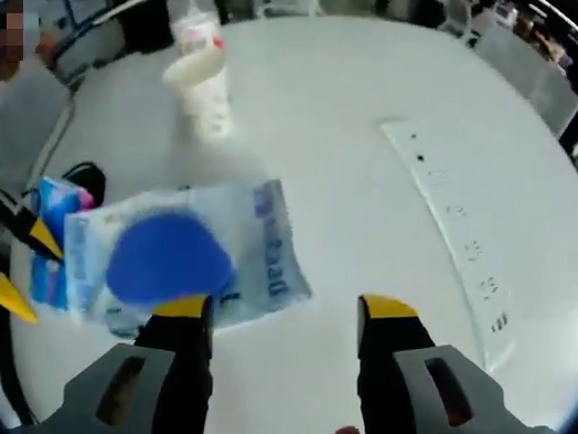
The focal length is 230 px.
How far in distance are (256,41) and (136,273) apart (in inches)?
17.03

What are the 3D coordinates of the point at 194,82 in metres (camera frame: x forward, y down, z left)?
(0.161, -0.112, 0.079)

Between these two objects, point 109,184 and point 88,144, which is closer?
point 109,184

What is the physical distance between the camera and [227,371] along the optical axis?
0.14 metres

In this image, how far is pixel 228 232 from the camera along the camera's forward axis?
17.3 centimetres

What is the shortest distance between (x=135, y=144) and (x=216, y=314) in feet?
0.74

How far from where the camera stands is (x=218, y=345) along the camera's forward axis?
0.480 ft

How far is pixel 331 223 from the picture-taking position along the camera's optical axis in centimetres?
18.9

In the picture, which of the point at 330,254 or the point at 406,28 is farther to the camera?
the point at 406,28

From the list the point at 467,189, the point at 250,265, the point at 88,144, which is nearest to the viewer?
the point at 250,265

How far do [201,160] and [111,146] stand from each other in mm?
149

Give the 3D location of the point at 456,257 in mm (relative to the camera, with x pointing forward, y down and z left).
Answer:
(172, 41, -152)

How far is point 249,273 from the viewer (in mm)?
159

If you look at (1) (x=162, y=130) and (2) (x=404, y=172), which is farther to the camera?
(1) (x=162, y=130)

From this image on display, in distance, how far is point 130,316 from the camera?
142mm

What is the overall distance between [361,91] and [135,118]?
0.32 metres

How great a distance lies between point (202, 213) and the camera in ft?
0.58

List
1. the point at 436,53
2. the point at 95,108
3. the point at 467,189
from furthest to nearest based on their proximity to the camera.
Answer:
1. the point at 436,53
2. the point at 95,108
3. the point at 467,189

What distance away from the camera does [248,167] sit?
8.41 inches

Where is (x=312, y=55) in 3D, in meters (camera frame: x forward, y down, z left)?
(0.319, -0.264, -0.043)

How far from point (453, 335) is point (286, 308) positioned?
5.74 inches

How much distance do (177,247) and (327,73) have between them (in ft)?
0.99

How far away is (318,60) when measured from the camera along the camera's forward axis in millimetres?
312
